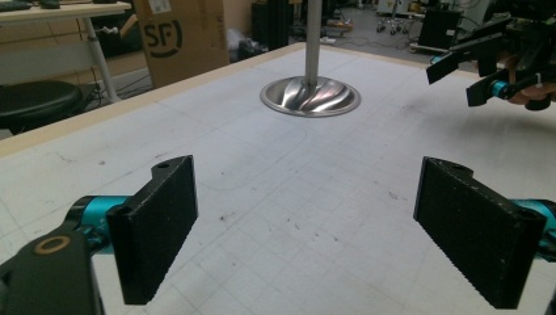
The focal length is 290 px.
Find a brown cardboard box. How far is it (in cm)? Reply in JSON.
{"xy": [180, 22], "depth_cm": 168.4}
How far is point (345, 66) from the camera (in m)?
0.539
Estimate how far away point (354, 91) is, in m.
0.430
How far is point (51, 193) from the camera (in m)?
0.249
